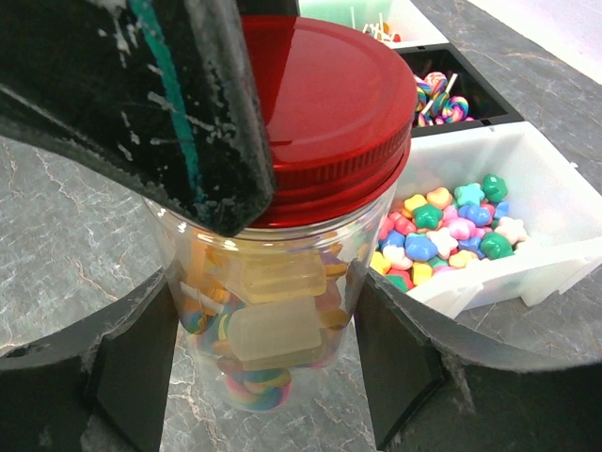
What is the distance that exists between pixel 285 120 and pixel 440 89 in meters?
0.358

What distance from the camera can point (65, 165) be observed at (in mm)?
369

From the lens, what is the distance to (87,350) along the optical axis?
7.1 centimetres

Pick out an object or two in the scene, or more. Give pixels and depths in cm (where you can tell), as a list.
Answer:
- clear jar [271, 282]
- lid [327, 94]: 7.9 cm

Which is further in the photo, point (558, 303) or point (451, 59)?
point (451, 59)

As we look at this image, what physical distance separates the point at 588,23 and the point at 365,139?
24.95 inches

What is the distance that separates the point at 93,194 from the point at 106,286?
0.099 meters

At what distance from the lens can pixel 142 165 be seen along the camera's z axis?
0.059 meters

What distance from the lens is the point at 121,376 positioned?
8.2 cm

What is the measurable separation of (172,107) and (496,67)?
22.62 inches

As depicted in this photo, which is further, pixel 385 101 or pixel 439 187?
pixel 439 187

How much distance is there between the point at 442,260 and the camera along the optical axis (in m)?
0.316

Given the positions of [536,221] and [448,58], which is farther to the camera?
[448,58]

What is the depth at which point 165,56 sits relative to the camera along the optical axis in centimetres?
5.0

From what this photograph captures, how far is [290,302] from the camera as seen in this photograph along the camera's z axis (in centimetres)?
9.6

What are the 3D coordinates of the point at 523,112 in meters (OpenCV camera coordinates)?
(0.250, -0.128, 0.476)

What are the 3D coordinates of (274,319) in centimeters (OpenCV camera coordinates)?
(-0.7, 2.3, 10.0)

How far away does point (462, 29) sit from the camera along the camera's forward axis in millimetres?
587
